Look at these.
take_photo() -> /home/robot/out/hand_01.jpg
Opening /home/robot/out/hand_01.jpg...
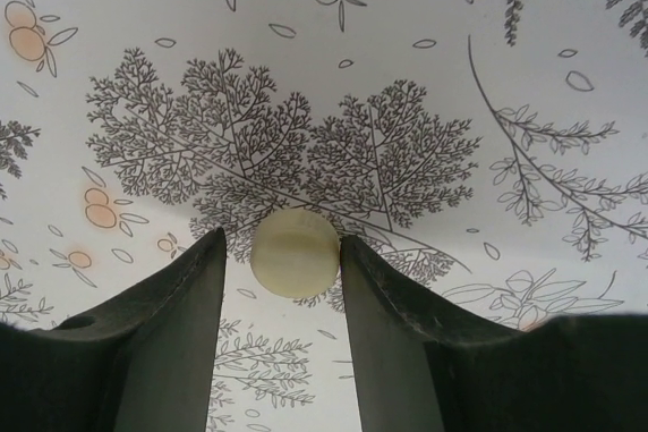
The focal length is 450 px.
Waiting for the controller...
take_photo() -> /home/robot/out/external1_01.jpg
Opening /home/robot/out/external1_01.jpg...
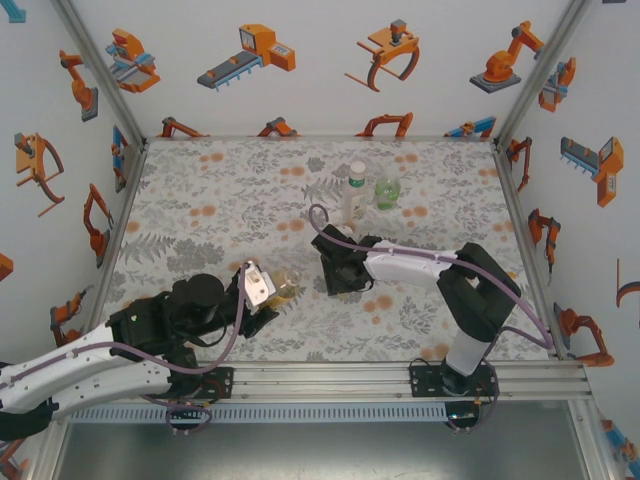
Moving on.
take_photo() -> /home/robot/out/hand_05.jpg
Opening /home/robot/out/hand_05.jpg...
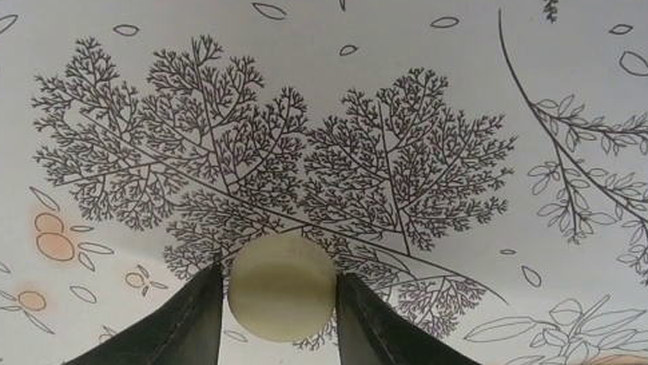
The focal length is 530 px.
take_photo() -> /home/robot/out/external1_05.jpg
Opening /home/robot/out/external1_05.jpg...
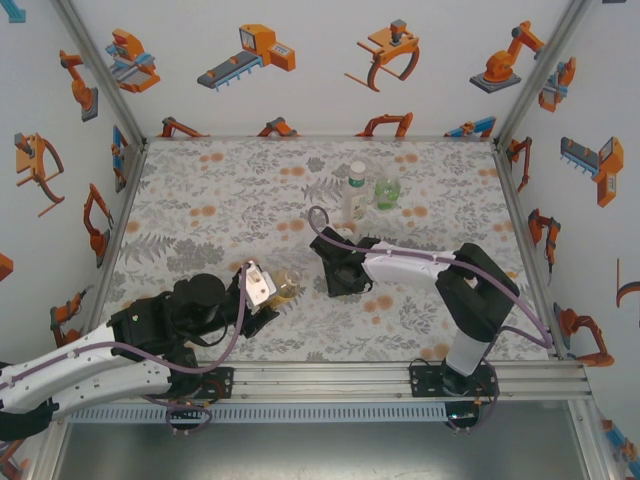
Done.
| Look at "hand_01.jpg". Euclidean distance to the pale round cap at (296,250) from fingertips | 0.5 inches |
